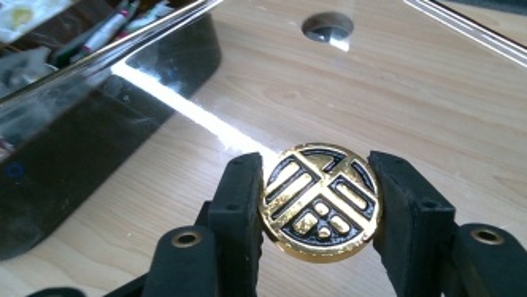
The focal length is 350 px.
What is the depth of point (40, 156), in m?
0.20
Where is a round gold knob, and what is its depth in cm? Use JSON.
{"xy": [319, 197], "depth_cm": 8.6}
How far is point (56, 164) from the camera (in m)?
0.21
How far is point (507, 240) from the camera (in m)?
0.07
